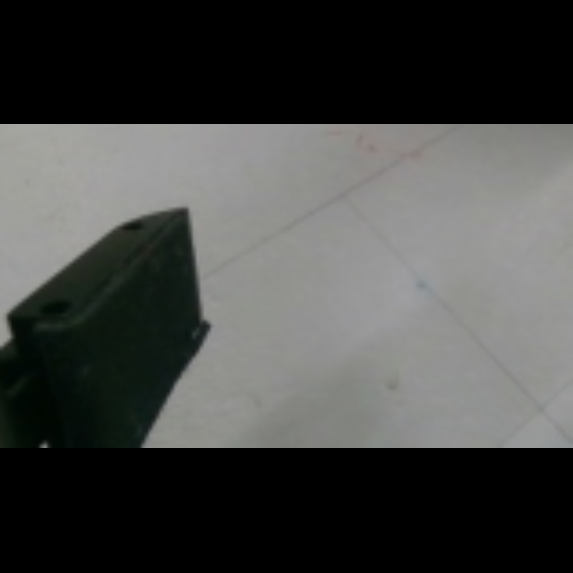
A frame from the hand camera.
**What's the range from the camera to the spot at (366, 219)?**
about 17.2 centimetres

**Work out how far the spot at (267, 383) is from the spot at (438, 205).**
about 8.2 centimetres

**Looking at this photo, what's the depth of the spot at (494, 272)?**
about 15.8 centimetres

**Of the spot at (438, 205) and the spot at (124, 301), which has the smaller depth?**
the spot at (124, 301)

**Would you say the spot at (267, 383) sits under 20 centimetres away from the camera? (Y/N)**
Y

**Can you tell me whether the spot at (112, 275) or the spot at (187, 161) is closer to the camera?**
the spot at (112, 275)

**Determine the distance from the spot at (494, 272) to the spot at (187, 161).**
about 11.2 centimetres

